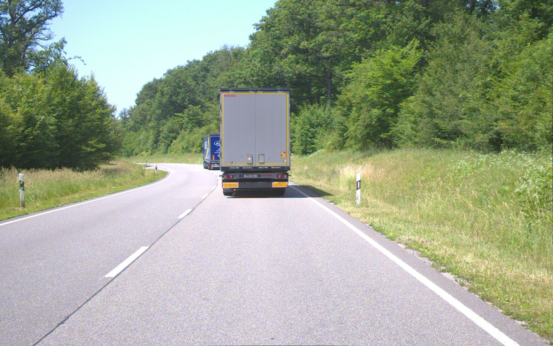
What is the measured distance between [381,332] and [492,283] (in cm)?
359

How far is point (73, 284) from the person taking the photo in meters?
11.6

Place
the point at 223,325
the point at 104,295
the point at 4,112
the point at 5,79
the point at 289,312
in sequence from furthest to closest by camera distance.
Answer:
the point at 5,79, the point at 4,112, the point at 104,295, the point at 289,312, the point at 223,325

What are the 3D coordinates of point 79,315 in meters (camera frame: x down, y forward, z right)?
(1.38, 9.41, -1.87)

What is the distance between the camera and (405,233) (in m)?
19.2

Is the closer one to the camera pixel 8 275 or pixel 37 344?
pixel 37 344

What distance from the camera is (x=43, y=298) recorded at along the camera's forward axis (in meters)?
10.4

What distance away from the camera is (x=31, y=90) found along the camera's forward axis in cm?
5877

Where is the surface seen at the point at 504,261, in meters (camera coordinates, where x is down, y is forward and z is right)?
(1.32, 14.24, 3.32)

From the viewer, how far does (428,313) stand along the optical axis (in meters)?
9.63

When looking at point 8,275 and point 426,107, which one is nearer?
point 8,275

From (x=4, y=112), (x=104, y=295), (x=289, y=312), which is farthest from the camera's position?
(x=4, y=112)

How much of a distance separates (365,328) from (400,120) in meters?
53.2

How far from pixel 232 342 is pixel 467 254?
7559 millimetres

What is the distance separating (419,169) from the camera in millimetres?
42398

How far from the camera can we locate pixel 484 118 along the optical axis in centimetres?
4346

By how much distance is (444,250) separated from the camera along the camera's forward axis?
15682 millimetres

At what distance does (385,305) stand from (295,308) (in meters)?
0.95

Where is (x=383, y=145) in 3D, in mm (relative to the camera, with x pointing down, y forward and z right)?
(-1732, 72344, 8007)

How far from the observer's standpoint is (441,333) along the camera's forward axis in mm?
8607

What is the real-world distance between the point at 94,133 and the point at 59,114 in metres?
5.36

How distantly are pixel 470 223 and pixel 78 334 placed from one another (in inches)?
546

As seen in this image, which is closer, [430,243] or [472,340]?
[472,340]
